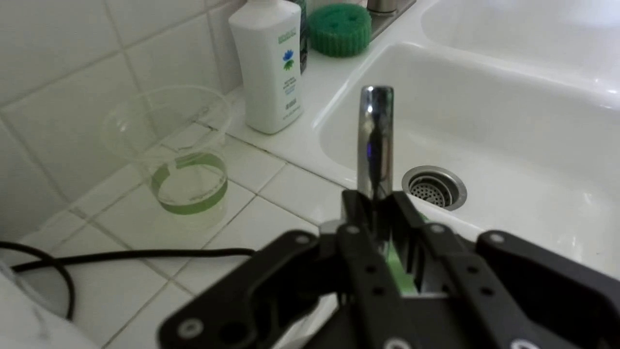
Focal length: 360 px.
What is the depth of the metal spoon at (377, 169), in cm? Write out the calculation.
Real span ≈ 1.6 cm
Edge pixels: (357, 169), (392, 170)
Span in the image = √((392 − 357)² + (170 − 169)²) = 35 px
Distance from the camera = focal length × real span / span in the image = 360 × 1.6 / 35 = 16.5 cm
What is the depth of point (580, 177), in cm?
61.2
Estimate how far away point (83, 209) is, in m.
0.348
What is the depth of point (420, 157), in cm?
69.1
